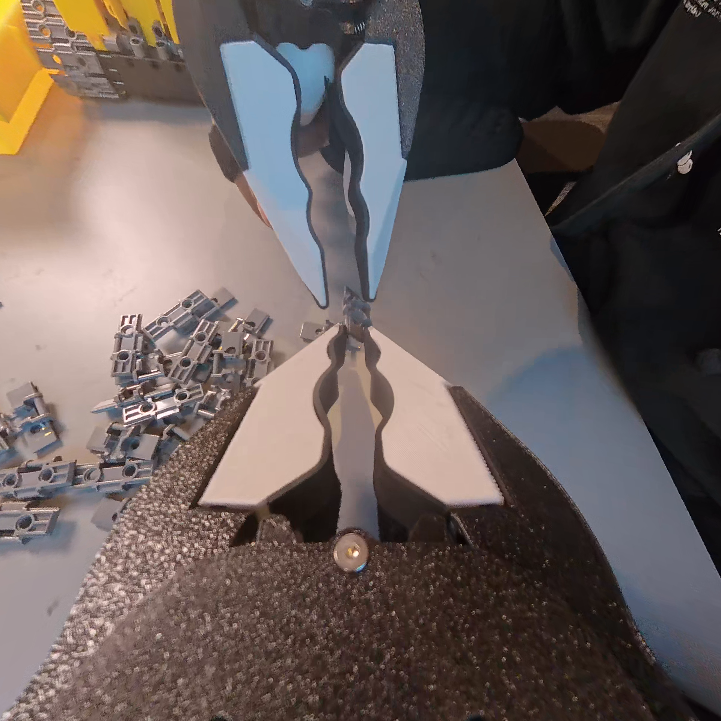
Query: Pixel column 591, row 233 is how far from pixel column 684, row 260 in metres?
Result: 0.063
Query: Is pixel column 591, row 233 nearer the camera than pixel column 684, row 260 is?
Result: no
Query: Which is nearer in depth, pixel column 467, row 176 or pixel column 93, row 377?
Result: pixel column 93, row 377
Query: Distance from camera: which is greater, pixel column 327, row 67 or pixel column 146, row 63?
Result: pixel column 146, row 63
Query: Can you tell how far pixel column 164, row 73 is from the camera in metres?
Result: 0.231
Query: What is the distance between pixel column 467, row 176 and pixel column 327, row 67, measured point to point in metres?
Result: 0.166
